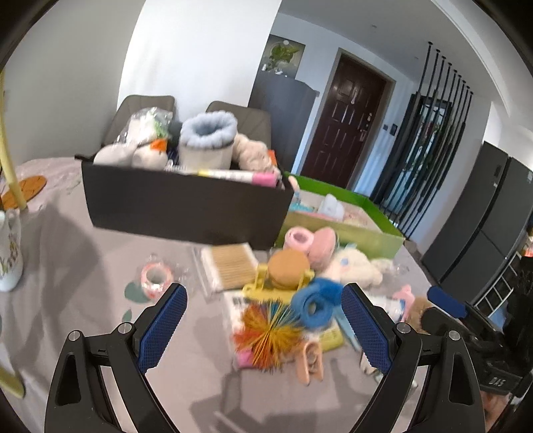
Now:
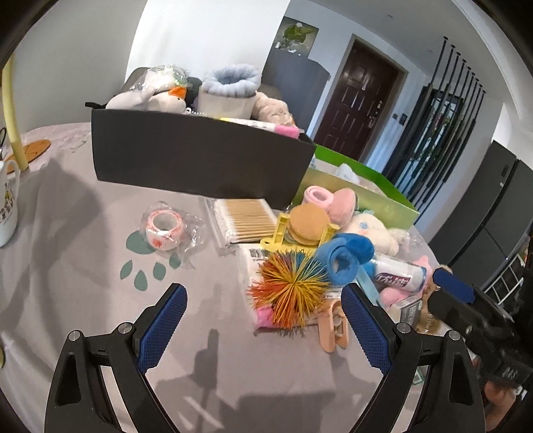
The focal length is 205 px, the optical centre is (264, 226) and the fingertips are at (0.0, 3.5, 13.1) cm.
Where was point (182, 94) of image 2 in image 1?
[163, 147]
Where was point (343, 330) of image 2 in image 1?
[318, 366]
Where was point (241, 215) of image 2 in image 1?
[225, 263]
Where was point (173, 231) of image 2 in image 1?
[164, 285]
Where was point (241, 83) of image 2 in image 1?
[217, 134]
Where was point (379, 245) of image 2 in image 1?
[361, 279]
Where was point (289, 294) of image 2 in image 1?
[265, 340]
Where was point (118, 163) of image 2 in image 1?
[110, 213]
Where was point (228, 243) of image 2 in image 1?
[213, 292]
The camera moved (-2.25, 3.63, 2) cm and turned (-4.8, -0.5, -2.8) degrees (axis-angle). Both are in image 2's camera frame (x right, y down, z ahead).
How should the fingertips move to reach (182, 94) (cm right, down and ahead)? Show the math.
Match in image 1: (163, 147)
Lens distortion: too large to triangulate
Depth ≈ 20.4 cm
Right of the camera ≈ -10.4 cm
Down from the camera ≈ -16.8 cm
From the fingertips = (right, down, depth) - fingertips = (-10.4, -16.8, 20.4) - (0.0, 3.5, 13.1) = (-10.4, -20.3, 7.3) cm
Would the fingertips close on that exact spot? no
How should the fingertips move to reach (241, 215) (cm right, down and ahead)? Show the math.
Match in image 1: (225, 263)
Lens distortion: small
Corrected for the turn = (225, 263) rotated by (4.8, 0.5, 2.8) degrees = (226, 244)
Shift in y = 244 - 215 = 29 px
Pixels from centre = 244 - 226 = 18 px
Depth = (focal length * move down - pixels from centre * move ahead) / shift = (205 * 3.63 - 18 * 2) / 29 = (744.15 - 36) / 29 = 708.15 / 29 = 24.4 cm
Right of the camera = (x - centre x) * depth / focal length = (241 - 264) * 24.4 / 205 = -2.7 cm
Down from the camera = (y - centre y) * depth / focal length = (215 - 226) * 24.4 / 205 = -1.3 cm
From the fingertips = (right, down, depth) - fingertips = (-2.7, -1.3, 24.4) - (0.0, 3.5, 13.1) = (-2.7, -4.8, 11.3) cm
Would the fingertips close on that exact spot? no
